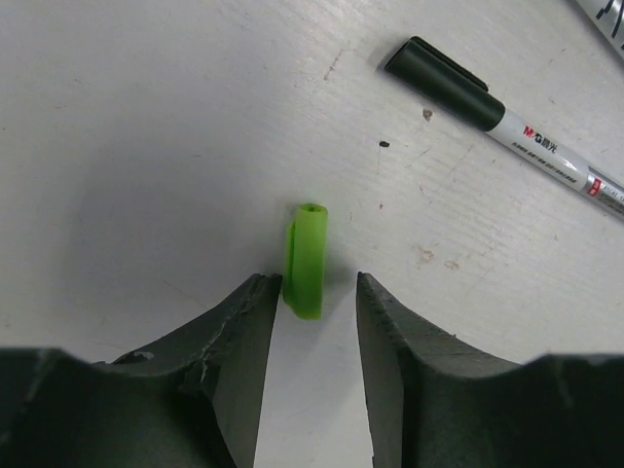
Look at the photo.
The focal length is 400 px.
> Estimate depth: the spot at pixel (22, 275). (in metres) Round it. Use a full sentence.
The spot at pixel (22, 275) lies at roughly 0.14 m from the camera.
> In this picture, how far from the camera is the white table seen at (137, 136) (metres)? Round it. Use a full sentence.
The white table seen at (137, 136) appears at a camera distance of 0.13 m.
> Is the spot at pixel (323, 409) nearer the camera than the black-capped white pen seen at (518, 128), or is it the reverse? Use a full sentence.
The spot at pixel (323, 409) and the black-capped white pen seen at (518, 128) differ in depth, and the closer of them is the black-capped white pen seen at (518, 128).
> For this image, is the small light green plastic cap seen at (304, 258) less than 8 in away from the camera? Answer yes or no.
yes
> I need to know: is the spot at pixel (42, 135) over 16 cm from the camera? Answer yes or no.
no
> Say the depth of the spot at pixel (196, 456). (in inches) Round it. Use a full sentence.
The estimated depth of the spot at pixel (196, 456) from the camera is 3 in.
